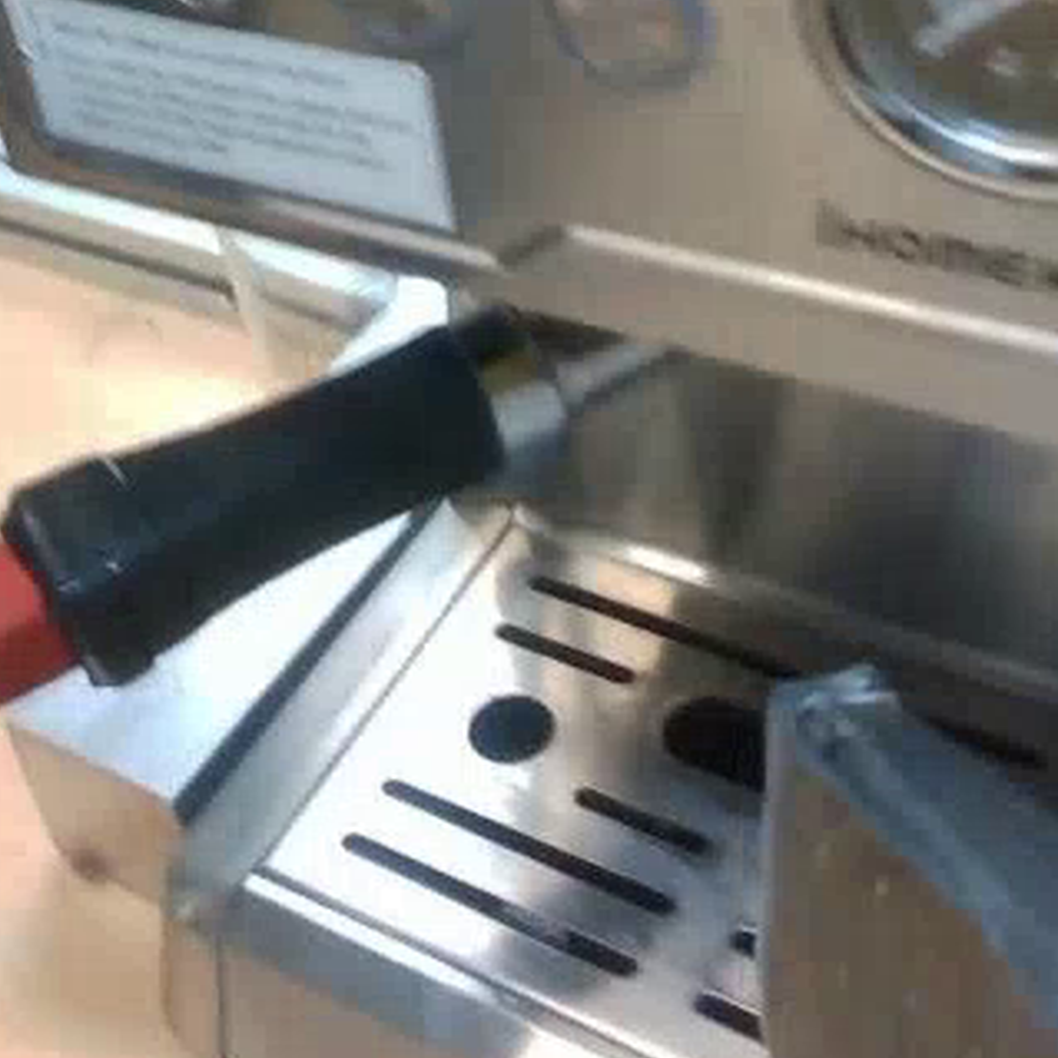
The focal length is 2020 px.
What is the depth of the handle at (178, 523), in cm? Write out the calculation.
Physical size ≈ 3.2 cm
Edge pixels: (141, 449), (223, 612)
Apparent size = √((223 − 141)² + (612 − 449)²) = 182 px
Depth = focal length × physical size / apparent size = 2020 × 3.2 / 182 = 35.5 cm
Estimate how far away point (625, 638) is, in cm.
44.2
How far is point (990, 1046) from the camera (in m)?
0.08
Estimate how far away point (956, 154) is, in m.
0.21
